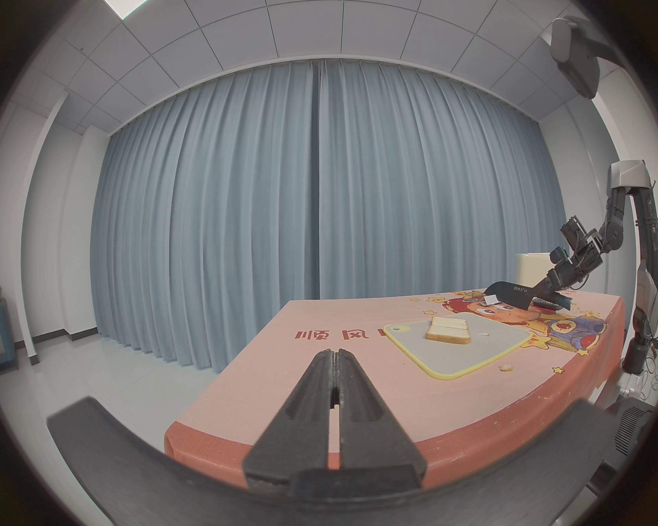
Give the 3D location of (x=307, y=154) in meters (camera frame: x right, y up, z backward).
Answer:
(-0.148, 0.755, -1.126)

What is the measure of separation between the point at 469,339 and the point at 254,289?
47.24 inches

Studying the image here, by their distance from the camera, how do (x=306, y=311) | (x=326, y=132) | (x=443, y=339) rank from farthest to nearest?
(x=326, y=132), (x=306, y=311), (x=443, y=339)

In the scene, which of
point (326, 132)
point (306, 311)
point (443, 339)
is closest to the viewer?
point (443, 339)

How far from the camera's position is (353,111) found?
1149 millimetres

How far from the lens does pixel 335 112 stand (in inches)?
45.61

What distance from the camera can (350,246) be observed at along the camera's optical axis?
3.800ft

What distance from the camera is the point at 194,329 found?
3.804 ft

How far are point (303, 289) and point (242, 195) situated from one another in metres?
0.812

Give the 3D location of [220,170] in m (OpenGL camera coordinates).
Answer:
(-0.839, 0.723, -1.158)

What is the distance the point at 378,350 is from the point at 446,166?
4.984ft

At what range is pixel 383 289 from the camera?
1.155 m

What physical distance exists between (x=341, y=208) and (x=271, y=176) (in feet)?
1.808

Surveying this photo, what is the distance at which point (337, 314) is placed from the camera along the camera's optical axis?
490mm

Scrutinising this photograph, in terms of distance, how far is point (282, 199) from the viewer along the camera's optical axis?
1.149 meters

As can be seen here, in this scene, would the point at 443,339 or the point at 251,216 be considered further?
the point at 251,216

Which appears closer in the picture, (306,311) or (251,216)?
(306,311)

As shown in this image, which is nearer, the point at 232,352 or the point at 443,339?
the point at 443,339

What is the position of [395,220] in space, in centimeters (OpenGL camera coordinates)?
(45.5, 29.0, -116.4)

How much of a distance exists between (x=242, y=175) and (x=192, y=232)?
23.07 inches

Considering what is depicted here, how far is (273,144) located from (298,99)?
1.621 feet

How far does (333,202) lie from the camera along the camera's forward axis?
116.6 centimetres

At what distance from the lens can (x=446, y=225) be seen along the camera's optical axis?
1.170 metres
